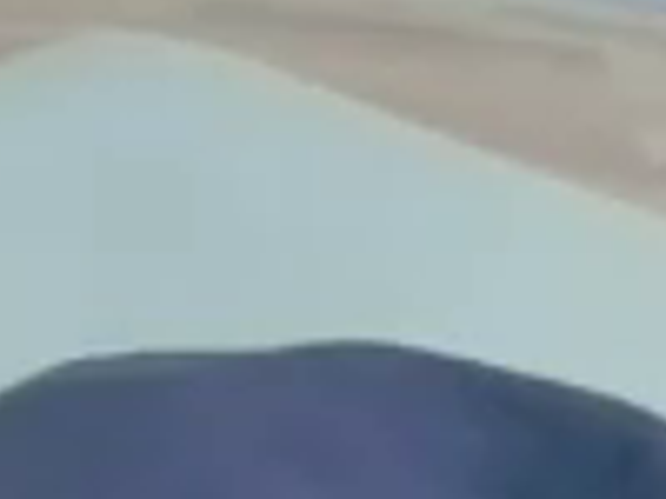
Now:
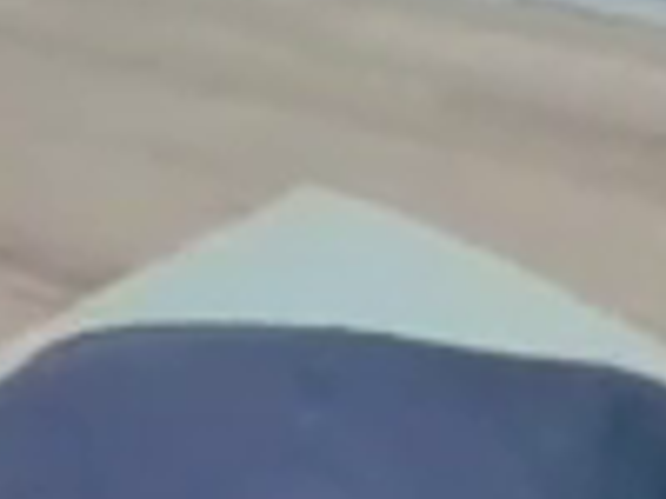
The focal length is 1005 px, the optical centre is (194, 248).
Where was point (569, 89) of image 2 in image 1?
out of view
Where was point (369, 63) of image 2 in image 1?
out of view
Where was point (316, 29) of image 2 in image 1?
out of view
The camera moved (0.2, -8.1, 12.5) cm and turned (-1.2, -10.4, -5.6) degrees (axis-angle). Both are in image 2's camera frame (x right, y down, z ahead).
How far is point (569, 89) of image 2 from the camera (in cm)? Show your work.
Match in image 1: out of view, so can't triangulate
Depth: about 46.1 cm
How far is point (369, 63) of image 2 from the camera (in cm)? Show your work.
Match in image 1: out of view, so can't triangulate
Depth: about 47.9 cm
